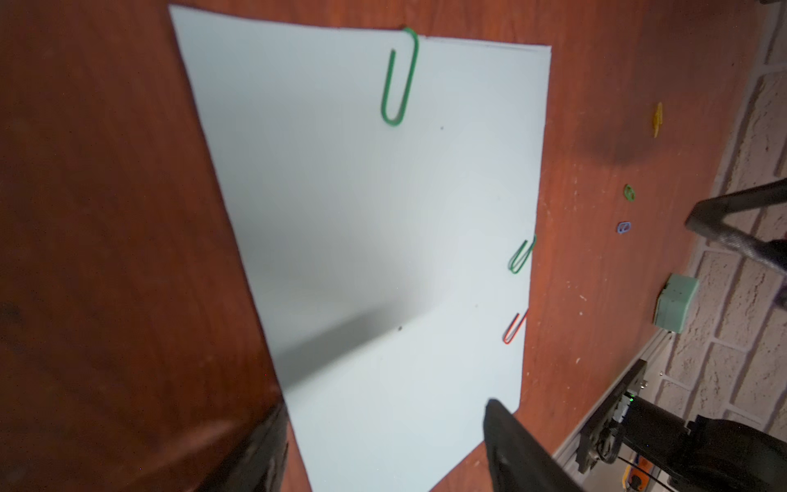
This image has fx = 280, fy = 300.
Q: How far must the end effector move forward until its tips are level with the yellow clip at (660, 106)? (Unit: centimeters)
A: Approximately 18.4 cm.
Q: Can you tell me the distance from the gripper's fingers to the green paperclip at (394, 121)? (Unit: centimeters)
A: Around 9.2 cm to the green paperclip at (394, 121).
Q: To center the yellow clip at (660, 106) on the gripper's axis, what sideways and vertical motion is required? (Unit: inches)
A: It's 8.6 in right and 3.4 in up in the gripper's frame.
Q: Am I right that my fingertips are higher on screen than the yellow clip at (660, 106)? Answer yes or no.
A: No.
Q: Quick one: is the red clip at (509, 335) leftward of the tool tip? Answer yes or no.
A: no
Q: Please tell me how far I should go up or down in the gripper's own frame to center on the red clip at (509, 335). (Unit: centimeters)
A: The up/down move of the end effector in its own frame that lines it up with the red clip at (509, 335) is 3.1 cm down.
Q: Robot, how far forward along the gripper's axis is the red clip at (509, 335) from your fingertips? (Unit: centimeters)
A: 6.9 cm forward.
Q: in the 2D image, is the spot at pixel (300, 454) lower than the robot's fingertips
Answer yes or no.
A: Yes.
